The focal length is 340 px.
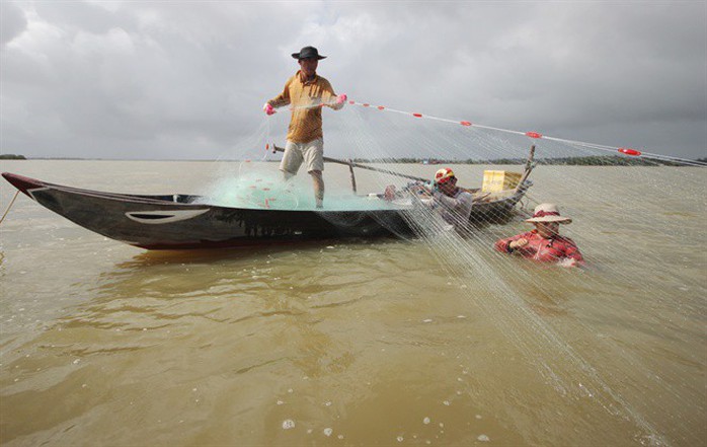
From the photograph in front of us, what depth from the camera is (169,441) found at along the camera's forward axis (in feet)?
5.80

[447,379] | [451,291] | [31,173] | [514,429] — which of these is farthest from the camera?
[31,173]

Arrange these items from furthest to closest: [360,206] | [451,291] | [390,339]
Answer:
[360,206] → [451,291] → [390,339]

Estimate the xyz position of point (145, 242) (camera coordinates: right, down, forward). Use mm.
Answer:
(-2875, 266, 4750)

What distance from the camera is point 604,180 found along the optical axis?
25609 mm

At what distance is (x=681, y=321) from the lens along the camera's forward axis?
10.5 feet

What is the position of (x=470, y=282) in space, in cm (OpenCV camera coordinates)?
(141, 71, 415)

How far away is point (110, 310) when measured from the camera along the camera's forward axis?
10.7ft

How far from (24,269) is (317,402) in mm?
4722

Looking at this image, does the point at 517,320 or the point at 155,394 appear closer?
the point at 155,394

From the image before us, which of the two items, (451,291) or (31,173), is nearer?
(451,291)

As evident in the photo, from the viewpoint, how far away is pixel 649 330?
3002mm

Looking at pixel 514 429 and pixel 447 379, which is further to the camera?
pixel 447 379

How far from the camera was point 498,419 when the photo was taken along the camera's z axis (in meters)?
1.94

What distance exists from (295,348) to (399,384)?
86 cm

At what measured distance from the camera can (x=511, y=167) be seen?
11672 mm

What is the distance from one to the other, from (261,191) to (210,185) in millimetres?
1302

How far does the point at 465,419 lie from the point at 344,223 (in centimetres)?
426

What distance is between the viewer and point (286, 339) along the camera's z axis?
2.77 metres

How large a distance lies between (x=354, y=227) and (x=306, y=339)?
352 centimetres

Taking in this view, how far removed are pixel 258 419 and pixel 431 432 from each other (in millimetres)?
955

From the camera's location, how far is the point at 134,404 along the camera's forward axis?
2.03 metres

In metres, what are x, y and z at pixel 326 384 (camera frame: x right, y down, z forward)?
(-0.17, 1.04, 2.22)
